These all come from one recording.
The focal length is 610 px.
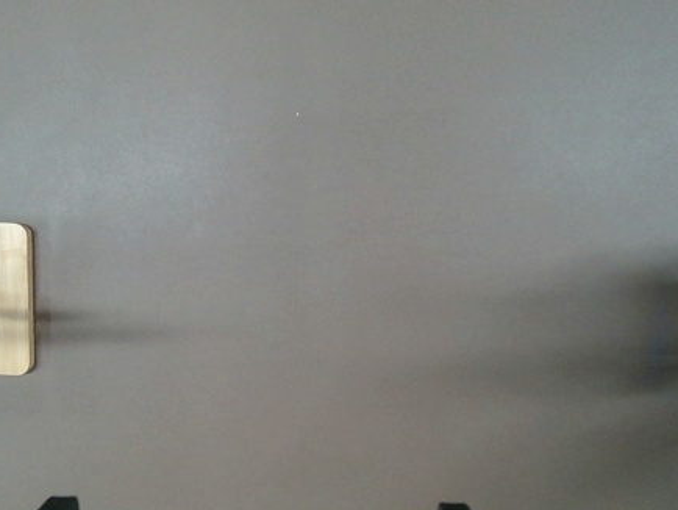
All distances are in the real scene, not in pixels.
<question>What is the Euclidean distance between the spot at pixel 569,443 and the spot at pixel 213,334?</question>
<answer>It's about 39.3 centimetres.</answer>
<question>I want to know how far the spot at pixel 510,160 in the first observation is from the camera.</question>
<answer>Roughly 62.2 centimetres.</answer>
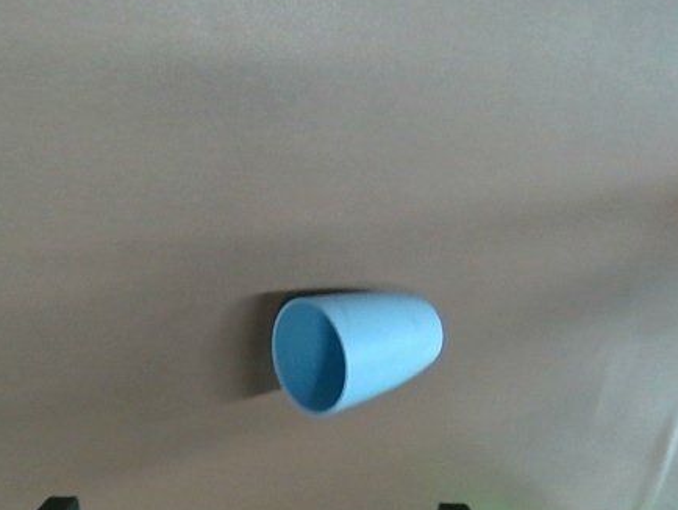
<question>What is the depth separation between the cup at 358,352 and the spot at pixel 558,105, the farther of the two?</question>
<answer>Estimated 14.8 centimetres.</answer>
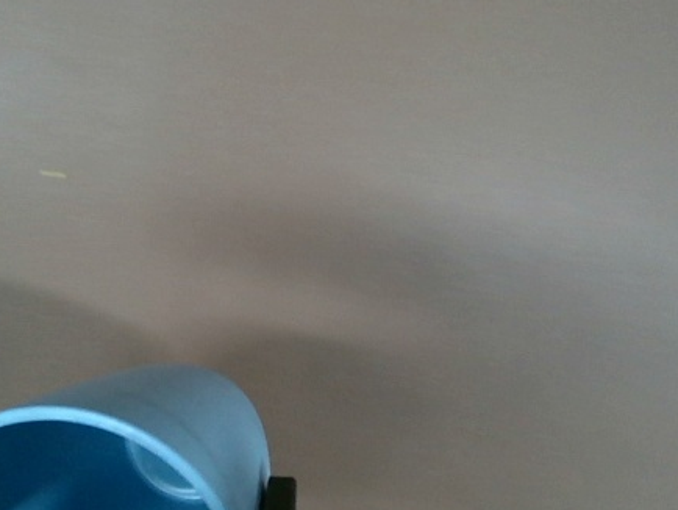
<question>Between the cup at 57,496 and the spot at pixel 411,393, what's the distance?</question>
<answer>Looks like 17.4 centimetres.</answer>
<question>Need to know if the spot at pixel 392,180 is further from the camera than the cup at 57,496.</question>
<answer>yep</answer>
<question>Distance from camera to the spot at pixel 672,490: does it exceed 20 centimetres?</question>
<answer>yep</answer>
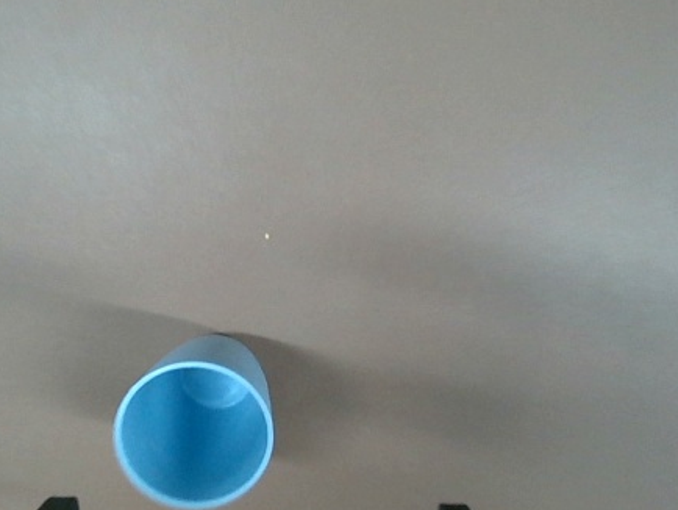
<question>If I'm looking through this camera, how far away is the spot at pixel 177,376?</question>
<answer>It's about 39.1 centimetres away.</answer>
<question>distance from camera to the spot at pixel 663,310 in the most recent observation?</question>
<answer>41.6 centimetres from the camera.</answer>
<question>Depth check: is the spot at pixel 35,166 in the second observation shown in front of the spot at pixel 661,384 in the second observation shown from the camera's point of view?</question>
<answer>yep</answer>
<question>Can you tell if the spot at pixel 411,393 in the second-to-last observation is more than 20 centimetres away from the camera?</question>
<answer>yep</answer>
